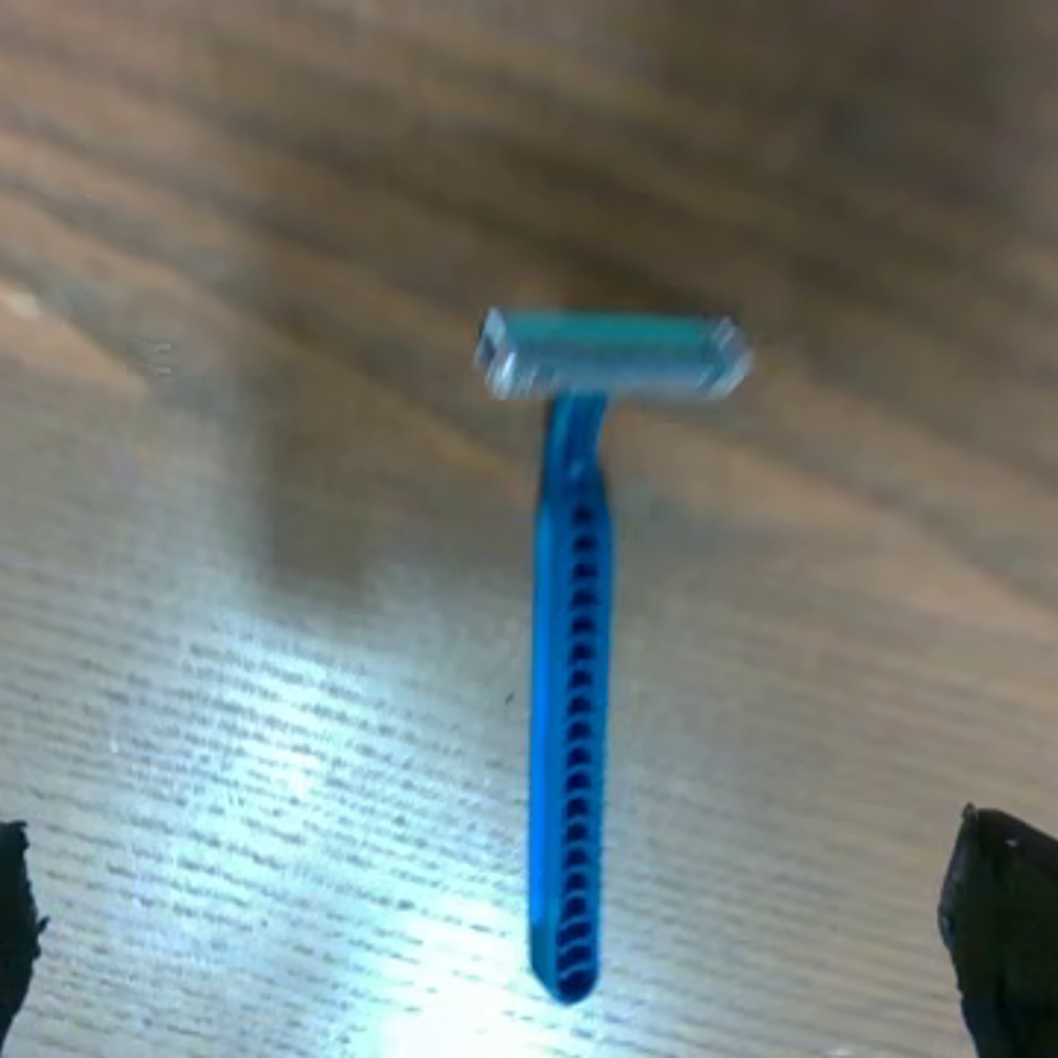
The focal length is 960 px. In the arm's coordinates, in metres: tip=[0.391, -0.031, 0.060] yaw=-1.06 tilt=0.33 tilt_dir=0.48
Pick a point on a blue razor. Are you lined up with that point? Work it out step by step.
Blue razor: at (583, 357)
Where the gripper would land: (459, 674)
Gap right in the image ≈ 0.018 m
Gap up in the image ≈ 0.053 m
Image right, in the arm's axes = (cos(yaw), sin(yaw)) = (cos(-1.06), sin(-1.06)) = (0.489, -0.872)
Image up, in the arm's axes = (-sin(yaw), cos(yaw)) = (0.872, 0.489)
Move = gap right × image right + gap up × image up = 0.018 × (0.489, -0.872) + 0.053 × (0.872, 0.489) = (0.055, 0.010) m
Target = tip + move = (0.391, -0.031) + (0.055, 0.010) = (0.446, -0.021) m
Distance to move = √(0.055² + 0.010²) = 0.056 m
Lined up (within 0.02 m)? 0.056 ≥ 0.02, so no
